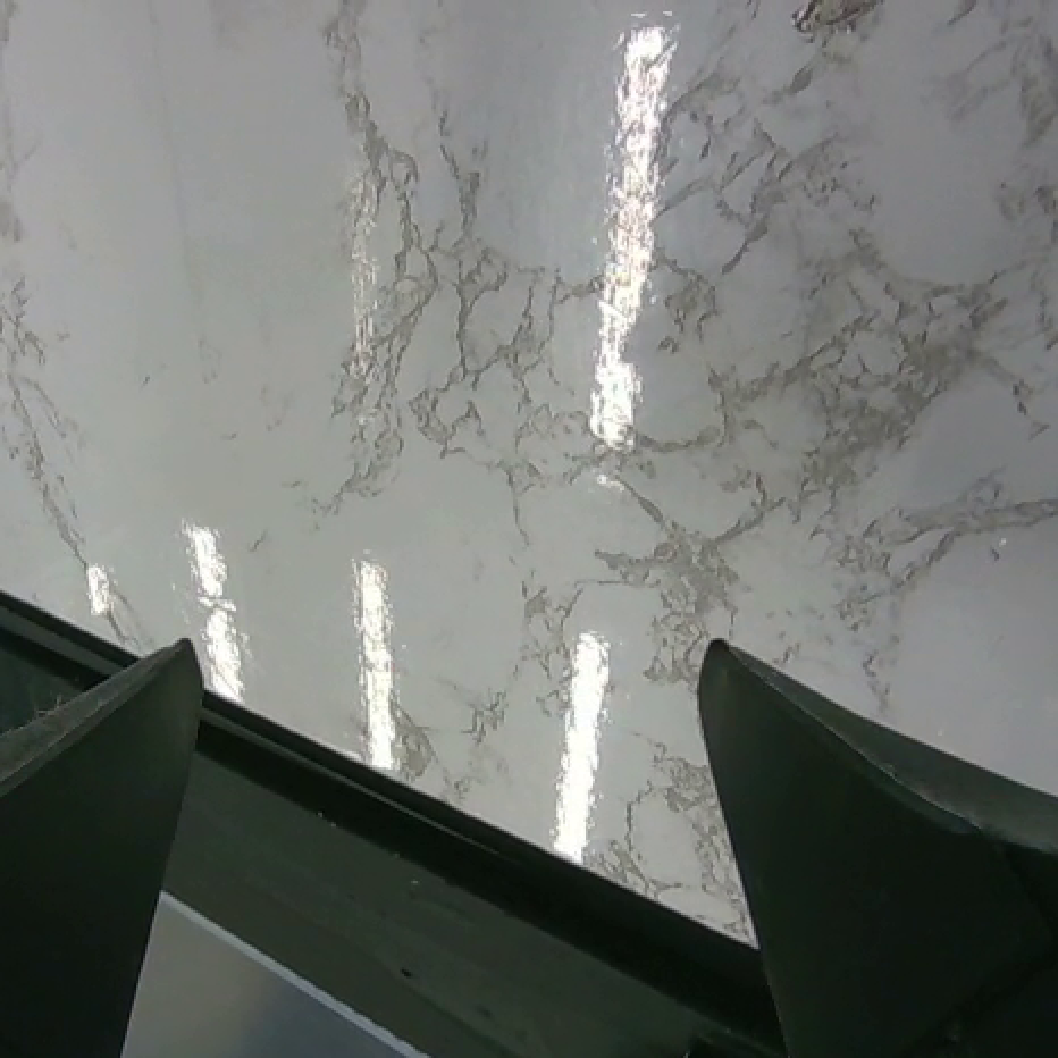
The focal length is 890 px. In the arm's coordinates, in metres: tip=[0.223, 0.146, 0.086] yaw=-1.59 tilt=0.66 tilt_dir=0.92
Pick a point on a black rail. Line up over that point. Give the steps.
Black rail: at (486, 911)
Going straight down, the gripper lands at: (624, 502)
Offset right in the picture: about -0.038 m
Offset up in the picture: about -0.169 m
Picture right, in the arm's axes = (cos(yaw), sin(yaw)) = (cos(-1.59), sin(-1.59)) = (-0.019, -1.000)
Picture up, in the arm's axes = (-sin(yaw), cos(yaw)) = (1.000, -0.019)
Move = offset right * picture right + offset up * picture up = -0.038 * (-0.019, -1.000) + (-0.169) * (1.000, -0.019) = (-0.168, 0.041) m
New position = tip + move = (0.223, 0.146) + (-0.168, 0.041) = (0.055, 0.187) m
Length of the move = sqrt((-0.168)^2 + 0.041^2) = 0.173 m
Lined up to begin with (within 0.02 m)? 0.173 >= 0.02, so no
